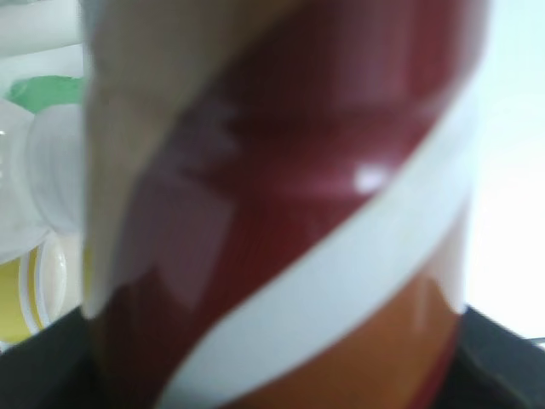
* **estimated depth of pixel column 10, row 313 (m):** 0.177
* **pixel column 8, row 90 depth (m):** 0.285
* **more distant: pixel column 3, row 54 or pixel column 37, row 362:** pixel column 3, row 54
* **pixel column 30, row 290 → pixel column 37, row 362 length (m):** 0.126
